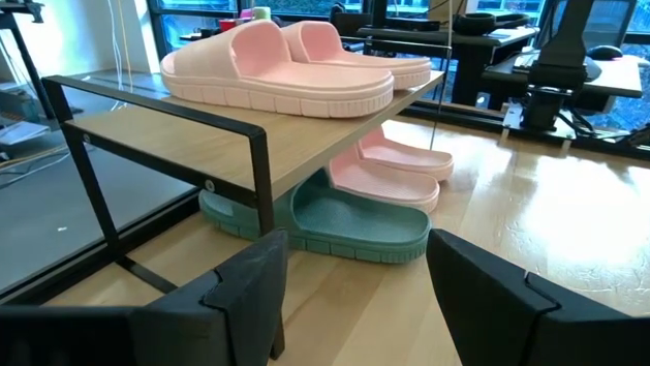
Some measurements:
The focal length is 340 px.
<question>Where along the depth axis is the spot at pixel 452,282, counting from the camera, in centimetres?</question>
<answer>The spot at pixel 452,282 sits about 8.9 cm away.</answer>
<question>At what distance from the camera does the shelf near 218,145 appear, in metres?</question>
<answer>I'd say 0.219 m.</answer>
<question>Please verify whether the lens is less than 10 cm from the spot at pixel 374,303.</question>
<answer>No</answer>
